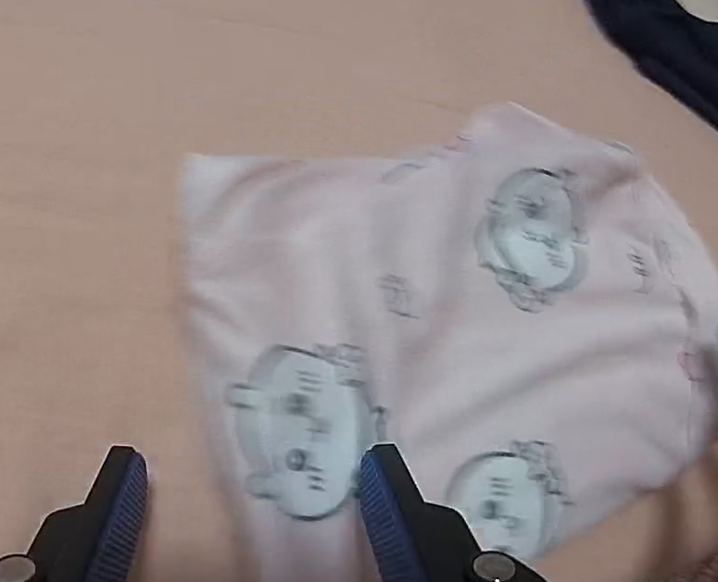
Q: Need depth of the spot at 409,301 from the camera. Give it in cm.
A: ~15.3 cm
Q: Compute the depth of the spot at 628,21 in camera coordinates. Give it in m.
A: ~0.401 m
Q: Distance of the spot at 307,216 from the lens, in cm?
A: ~15.8 cm
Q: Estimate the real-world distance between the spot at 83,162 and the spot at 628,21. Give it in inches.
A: ~17.2 in
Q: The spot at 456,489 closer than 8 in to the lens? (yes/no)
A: yes
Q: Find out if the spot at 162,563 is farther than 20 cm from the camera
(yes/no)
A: no
